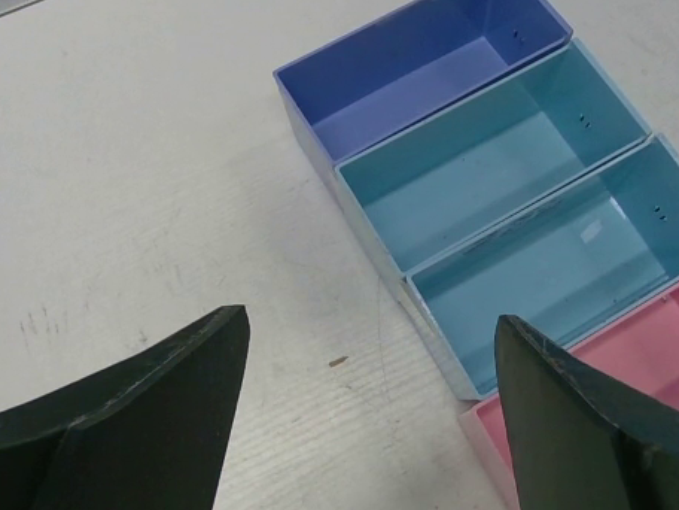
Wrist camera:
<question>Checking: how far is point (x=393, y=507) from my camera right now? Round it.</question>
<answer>Close to 13 in.</answer>
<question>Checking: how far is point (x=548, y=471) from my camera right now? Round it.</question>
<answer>Close to 4 in.</answer>
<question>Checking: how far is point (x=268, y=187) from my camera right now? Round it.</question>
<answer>Close to 16 in.</answer>
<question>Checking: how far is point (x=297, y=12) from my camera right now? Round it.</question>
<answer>Close to 18 in.</answer>
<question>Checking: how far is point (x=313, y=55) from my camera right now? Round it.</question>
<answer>Close to 14 in.</answer>
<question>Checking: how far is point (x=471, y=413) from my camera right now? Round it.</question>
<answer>Close to 11 in.</answer>
